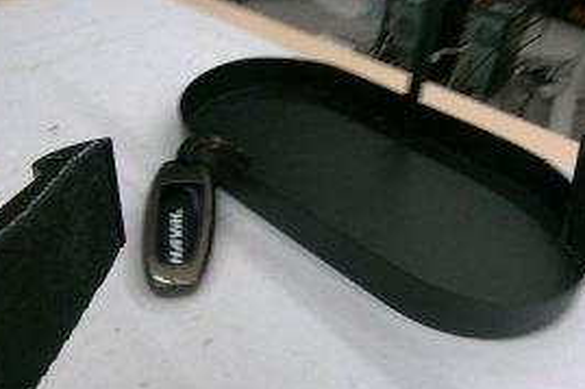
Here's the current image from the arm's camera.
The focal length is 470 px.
Can you tell how far the key fob is from the camera in cm?
27.9
I'm about to grab the key fob. How wide is it in cm?
3.7
